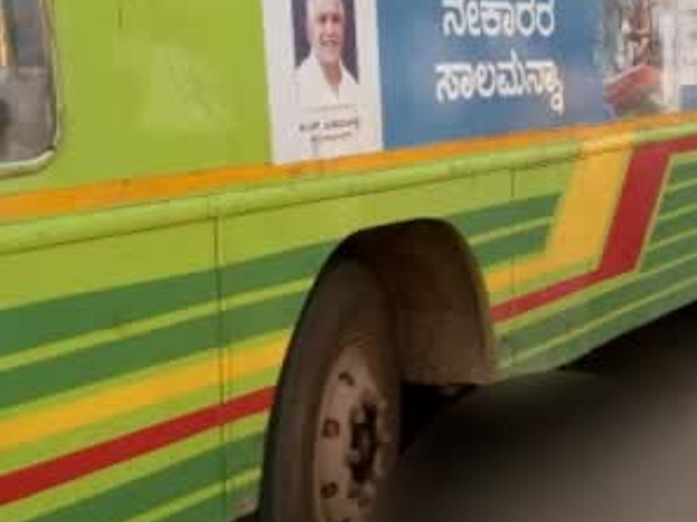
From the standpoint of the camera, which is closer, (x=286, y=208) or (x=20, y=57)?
(x=20, y=57)

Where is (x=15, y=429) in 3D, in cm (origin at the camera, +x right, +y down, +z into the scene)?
(-61, 31, 269)

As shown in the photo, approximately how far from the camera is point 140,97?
9.41 ft

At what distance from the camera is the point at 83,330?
2.80 meters

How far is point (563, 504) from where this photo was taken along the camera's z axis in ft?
15.8

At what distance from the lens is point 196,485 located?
3131 millimetres

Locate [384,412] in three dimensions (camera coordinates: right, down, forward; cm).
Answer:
(11, 44, 403)

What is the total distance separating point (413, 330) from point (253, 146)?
1.22 meters

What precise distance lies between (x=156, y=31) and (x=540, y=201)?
1.86 m

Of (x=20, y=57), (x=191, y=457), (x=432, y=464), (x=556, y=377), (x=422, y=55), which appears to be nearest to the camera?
(x=20, y=57)

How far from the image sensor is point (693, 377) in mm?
6549

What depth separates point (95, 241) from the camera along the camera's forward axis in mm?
2783

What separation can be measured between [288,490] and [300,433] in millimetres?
142

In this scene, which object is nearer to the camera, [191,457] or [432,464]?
[191,457]

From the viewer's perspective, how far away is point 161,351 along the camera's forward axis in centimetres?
297

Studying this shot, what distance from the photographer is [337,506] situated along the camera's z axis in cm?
389

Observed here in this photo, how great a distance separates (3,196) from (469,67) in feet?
5.87

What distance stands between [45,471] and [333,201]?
103 centimetres

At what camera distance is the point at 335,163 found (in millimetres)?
3462

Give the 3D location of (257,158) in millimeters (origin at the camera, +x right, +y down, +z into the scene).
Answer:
(-202, -234, 3188)

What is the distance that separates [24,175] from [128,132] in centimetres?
26

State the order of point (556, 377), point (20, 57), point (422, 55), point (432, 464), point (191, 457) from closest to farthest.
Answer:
point (20, 57) → point (191, 457) → point (422, 55) → point (432, 464) → point (556, 377)

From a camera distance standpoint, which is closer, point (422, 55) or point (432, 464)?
point (422, 55)
